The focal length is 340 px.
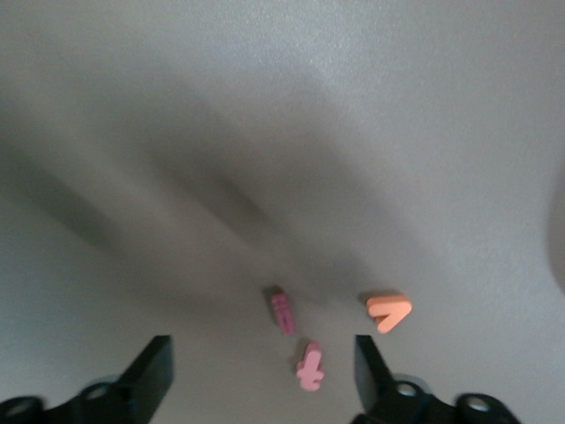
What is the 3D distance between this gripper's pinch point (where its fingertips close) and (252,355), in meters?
0.07

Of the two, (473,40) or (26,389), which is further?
(26,389)

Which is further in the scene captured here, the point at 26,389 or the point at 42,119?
the point at 26,389

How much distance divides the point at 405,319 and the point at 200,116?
0.17m

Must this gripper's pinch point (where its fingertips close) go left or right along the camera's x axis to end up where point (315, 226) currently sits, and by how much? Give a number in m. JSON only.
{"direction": "right", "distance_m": 0.027}

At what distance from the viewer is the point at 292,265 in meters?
0.20

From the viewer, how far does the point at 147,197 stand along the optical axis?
18.1cm

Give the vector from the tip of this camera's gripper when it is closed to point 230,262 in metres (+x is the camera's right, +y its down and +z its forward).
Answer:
(-0.021, -0.035, 0.032)

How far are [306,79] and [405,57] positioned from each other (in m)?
0.05

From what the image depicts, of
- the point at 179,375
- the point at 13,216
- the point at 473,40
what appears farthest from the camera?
the point at 179,375

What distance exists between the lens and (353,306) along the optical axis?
20.9cm

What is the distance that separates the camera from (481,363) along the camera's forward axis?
0.23m

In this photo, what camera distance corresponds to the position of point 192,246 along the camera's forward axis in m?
0.19

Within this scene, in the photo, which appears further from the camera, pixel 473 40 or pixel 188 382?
pixel 188 382

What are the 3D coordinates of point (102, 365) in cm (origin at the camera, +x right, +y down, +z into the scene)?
(-11.9, 9.8, 22.2)

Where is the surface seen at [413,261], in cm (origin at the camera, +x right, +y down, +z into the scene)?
(7.5, 2.6, 19.9)

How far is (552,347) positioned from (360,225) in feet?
0.53

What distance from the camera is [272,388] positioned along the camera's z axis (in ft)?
0.76

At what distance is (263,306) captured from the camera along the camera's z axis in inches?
8.18

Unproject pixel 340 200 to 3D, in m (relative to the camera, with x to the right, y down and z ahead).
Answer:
(0.030, -0.008, 0.184)

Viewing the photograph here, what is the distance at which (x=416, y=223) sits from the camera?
0.623 ft

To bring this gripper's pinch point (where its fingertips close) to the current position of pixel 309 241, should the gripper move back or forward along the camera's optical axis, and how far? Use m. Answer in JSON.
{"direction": "forward", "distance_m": 0.028}

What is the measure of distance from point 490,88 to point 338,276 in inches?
4.91

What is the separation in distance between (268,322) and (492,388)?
0.547 feet

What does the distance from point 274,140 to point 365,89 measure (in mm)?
50

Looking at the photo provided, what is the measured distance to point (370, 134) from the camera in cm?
17.1

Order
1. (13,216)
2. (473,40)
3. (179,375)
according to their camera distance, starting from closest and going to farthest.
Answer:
(473,40) → (13,216) → (179,375)
